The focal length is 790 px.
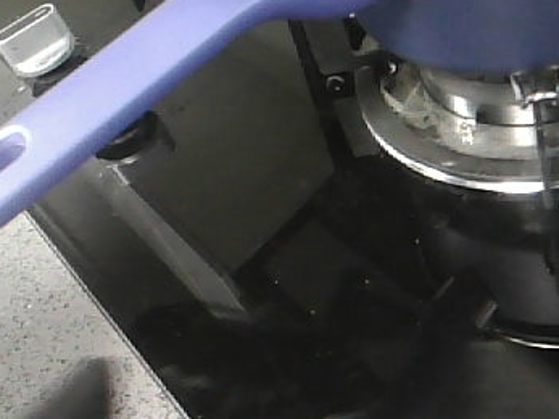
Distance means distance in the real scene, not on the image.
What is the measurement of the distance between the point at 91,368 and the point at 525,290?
0.196 metres

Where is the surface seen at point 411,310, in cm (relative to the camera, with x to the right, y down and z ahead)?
(5.5, 4.2, 32.8)

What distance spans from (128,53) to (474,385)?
0.625 ft

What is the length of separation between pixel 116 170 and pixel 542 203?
0.771 ft

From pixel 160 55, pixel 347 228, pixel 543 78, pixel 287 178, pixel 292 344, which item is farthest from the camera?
pixel 287 178

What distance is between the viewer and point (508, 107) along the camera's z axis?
13.54 inches

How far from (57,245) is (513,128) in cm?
24.2

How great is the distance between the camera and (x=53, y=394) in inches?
4.12

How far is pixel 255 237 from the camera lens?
1.255 feet

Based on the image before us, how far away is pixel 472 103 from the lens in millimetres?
356

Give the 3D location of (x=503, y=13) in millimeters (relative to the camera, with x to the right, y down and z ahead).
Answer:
(79, -69, 277)

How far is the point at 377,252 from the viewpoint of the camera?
0.352 m

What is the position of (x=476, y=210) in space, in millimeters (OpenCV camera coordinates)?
(87, 0, 348)

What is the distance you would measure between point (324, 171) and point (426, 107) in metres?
0.059

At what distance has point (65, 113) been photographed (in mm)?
166

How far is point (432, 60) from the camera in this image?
312 mm

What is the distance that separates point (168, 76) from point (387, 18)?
158 mm

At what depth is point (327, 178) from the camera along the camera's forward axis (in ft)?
1.285

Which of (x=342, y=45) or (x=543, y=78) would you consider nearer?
(x=543, y=78)

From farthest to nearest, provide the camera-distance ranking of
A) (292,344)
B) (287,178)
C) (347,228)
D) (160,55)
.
(287,178) > (347,228) > (292,344) > (160,55)

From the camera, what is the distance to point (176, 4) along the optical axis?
193mm

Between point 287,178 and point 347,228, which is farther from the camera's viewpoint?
point 287,178

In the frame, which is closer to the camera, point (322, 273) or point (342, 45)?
point (322, 273)
